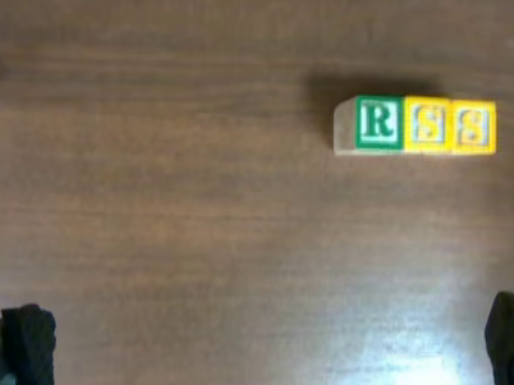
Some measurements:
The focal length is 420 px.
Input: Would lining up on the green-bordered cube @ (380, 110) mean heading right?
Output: Yep
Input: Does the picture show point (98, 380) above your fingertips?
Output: Nope
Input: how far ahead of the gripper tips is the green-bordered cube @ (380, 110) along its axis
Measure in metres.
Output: 0.156
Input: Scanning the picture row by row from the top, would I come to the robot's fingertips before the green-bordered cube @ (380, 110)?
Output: Nope
